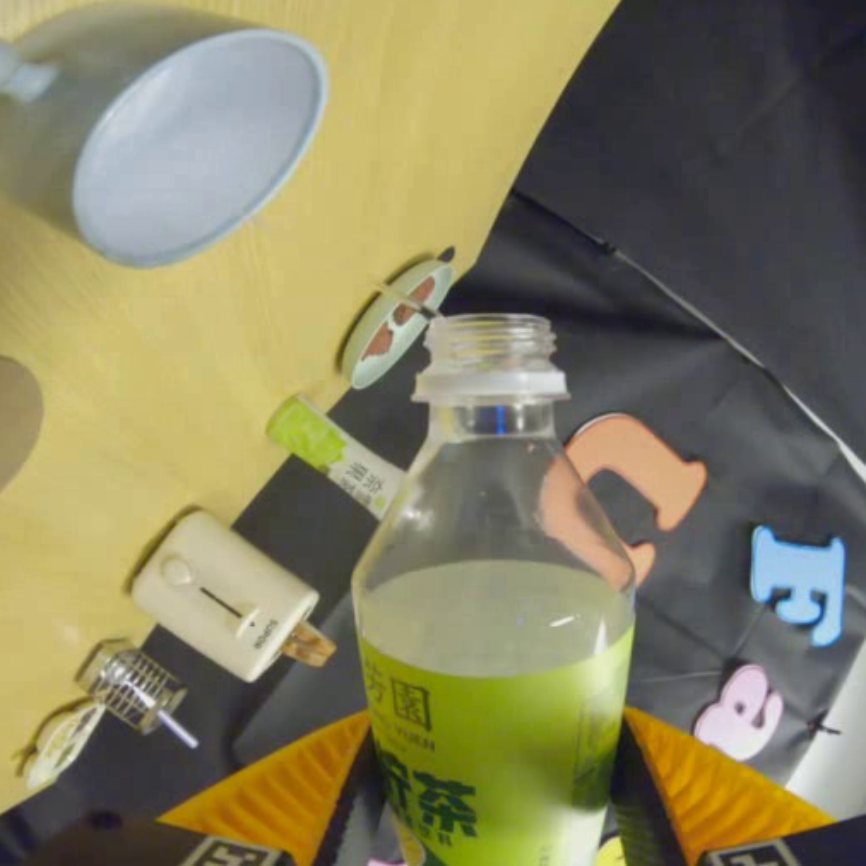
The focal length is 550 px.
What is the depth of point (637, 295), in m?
1.009
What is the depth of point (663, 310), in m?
1.027
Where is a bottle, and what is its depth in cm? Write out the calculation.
Position in the image: (493, 581)
Edge pixels: (358, 626), (632, 626)
Size in the image = 632 − 358 = 274 px
Physical size ≈ 5.6 cm
Depth = focal length × physical size / size in the image = 550 × 5.6 / 274 = 11.2 cm
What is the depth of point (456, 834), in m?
0.105
